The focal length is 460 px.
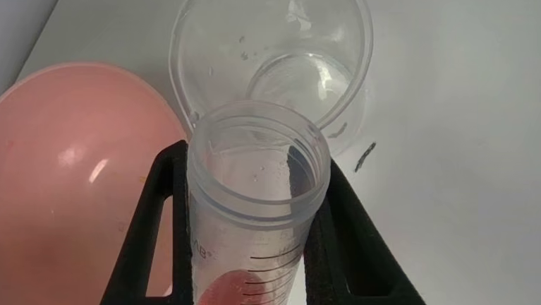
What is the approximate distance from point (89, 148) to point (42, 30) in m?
0.118

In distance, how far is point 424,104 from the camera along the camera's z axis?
0.272m

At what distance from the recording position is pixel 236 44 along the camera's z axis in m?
0.238

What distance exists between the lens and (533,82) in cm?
26.3

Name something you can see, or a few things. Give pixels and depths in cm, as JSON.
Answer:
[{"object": "container", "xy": [271, 42], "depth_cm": 26.5}]

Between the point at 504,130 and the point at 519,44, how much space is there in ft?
0.154

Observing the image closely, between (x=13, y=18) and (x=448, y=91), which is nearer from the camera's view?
(x=448, y=91)

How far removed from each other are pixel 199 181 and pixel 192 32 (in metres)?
0.115

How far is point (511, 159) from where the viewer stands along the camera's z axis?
260 mm

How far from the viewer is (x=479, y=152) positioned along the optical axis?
0.263 metres

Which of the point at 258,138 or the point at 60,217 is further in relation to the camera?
the point at 60,217

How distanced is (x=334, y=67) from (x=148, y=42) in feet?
0.417

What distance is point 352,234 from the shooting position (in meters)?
0.095

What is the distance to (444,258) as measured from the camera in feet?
0.852

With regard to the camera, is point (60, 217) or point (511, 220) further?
point (60, 217)

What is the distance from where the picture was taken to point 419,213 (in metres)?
0.265

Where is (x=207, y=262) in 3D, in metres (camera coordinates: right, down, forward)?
(-0.016, 0.027, 0.110)

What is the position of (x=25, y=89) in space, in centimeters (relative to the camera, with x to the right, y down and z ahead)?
(-13.6, -3.5, 23.7)
